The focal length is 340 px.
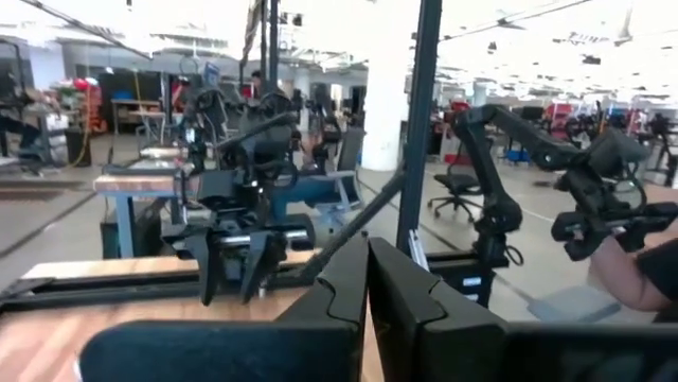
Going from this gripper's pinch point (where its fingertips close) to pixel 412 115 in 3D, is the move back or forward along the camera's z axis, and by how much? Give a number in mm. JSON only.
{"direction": "forward", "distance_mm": 567}

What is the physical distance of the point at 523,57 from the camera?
4.488 m

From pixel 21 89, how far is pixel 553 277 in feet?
19.986

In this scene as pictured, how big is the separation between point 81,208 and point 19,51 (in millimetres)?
2425

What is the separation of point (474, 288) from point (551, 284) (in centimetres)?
212.0

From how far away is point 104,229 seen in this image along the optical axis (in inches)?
72.36

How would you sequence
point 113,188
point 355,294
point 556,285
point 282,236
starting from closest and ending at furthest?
point 355,294 < point 282,236 < point 113,188 < point 556,285

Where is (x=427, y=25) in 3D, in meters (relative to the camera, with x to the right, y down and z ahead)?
(0.162, -0.314, 0.640)

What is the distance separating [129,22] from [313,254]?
477.3 cm

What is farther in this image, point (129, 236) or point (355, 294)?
point (129, 236)

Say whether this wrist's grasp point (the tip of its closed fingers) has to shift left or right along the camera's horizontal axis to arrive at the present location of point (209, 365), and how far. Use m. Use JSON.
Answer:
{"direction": "left", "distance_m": 0.024}

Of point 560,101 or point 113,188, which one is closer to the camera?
point 113,188

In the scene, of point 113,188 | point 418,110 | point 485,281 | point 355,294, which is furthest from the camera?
point 113,188

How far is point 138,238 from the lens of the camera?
1.670m

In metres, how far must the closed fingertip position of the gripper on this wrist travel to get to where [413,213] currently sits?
0.624

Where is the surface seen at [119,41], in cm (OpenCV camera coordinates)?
(-273.7, -187.1, 418.6)

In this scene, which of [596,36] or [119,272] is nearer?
[119,272]

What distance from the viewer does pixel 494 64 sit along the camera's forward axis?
4574 mm

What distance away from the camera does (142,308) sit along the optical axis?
0.594 metres

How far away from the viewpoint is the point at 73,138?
175.71 inches

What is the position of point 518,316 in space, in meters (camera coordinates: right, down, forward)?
(1.080, 0.747, 2.073)

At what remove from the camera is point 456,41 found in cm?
454.7

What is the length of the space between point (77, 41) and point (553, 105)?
6081 mm

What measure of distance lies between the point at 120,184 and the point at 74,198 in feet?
9.274

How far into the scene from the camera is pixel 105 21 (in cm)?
411.8

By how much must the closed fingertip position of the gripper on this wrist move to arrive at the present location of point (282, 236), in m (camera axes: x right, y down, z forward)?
(-0.083, 0.033, 0.317)

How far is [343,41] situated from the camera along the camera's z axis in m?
4.386
